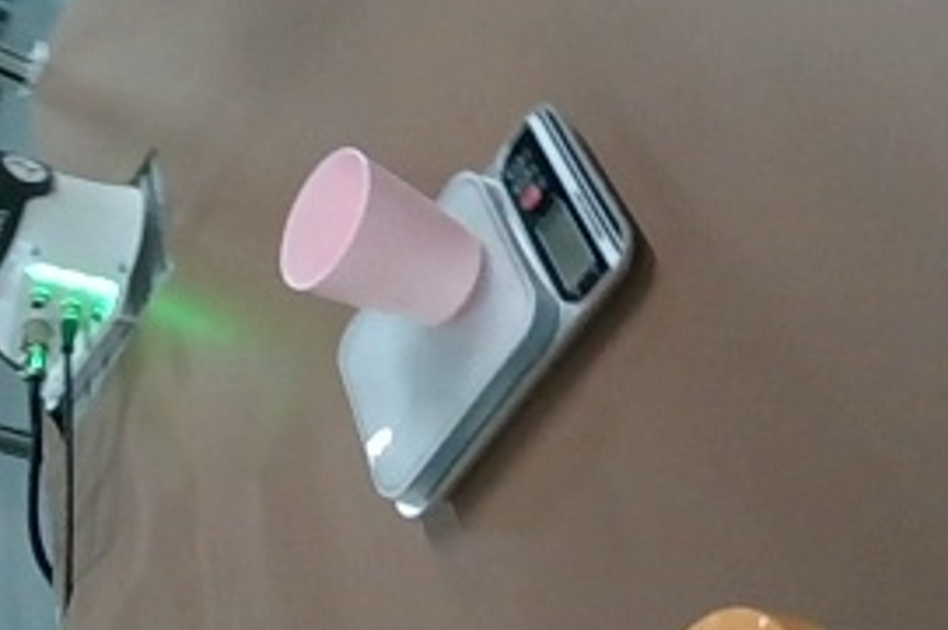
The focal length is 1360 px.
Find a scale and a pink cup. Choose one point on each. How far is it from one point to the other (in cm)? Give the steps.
Scale: pixel (435, 393), depth ≈ 71.3 cm
Pink cup: pixel (372, 239), depth ≈ 66.7 cm
Offset across the image ≈ 8.0 cm
Depth offset = 71.3 − 66.7 = 4.6 cm
Distance = √(offset across the image² + depth offset²) = √(8.0² + 4.6²) = 9.2 cm
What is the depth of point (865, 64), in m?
0.58
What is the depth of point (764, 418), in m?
0.57
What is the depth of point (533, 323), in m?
0.67
